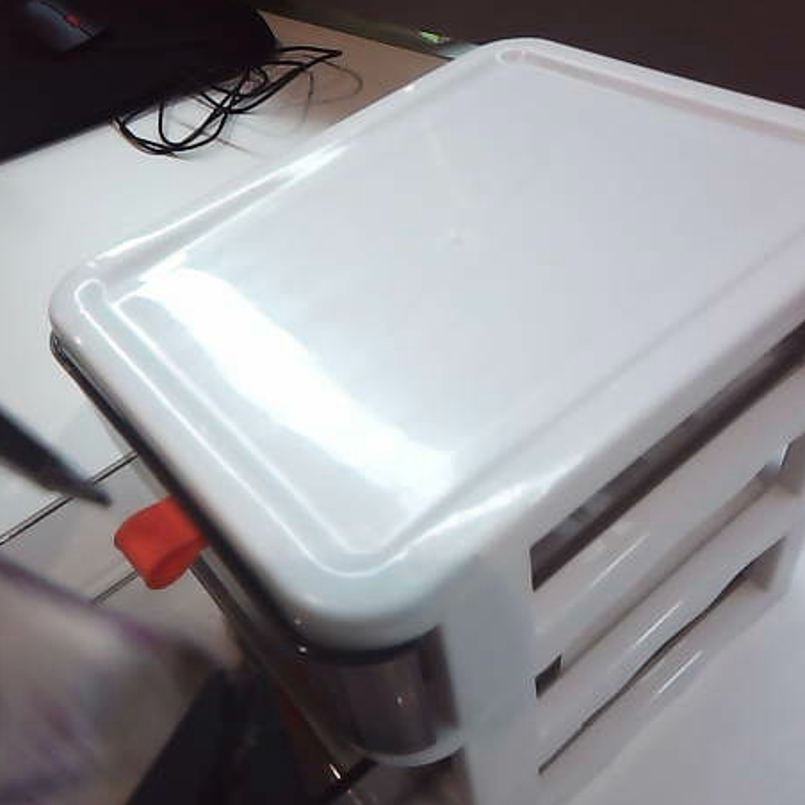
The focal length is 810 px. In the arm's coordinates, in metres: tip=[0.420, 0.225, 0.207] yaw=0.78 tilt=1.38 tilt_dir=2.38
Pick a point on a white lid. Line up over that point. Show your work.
White lid: pixel (417, 335)
Spot straight below the gripper: (275, 777)
Gap right in the picture ≈ 0.025 m
Gap up in the picture ≈ 0.085 m
Picture right, in the arm's axes = (cos(yaw), sin(yaw)) = (cos(0.78), sin(0.78)) = (0.711, 0.703)
Picture up, in the arm's axes = (-sin(yaw), cos(yaw)) = (-0.703, 0.711)
Move = gap right × picture right + gap up × picture up = 0.025 × (0.711, 0.703) + 0.085 × (-0.703, 0.711) = (-0.042, 0.078) m
Target = tip + move = (0.420, 0.225) + (-0.042, 0.078) = (0.378, 0.303) m
Distance to move = √((-0.042)² + 0.078²) = 0.089 m
Lined up before moving (within 0.02 m)? 0.089 ≥ 0.02, so no
